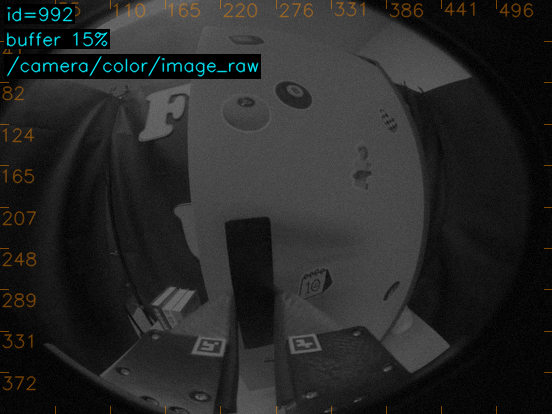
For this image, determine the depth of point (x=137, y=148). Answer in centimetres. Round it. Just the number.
62

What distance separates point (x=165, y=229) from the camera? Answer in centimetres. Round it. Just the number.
66

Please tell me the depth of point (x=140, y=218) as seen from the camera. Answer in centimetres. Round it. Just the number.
64

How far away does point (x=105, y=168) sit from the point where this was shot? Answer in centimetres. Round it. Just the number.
58

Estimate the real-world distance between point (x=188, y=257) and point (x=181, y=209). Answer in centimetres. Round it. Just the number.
23

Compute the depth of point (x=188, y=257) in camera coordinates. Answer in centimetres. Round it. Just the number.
67

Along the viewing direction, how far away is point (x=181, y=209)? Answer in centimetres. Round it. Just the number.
66

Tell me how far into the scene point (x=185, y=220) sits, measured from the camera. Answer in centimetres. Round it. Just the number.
67

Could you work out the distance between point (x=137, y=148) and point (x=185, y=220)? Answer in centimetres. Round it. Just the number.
44

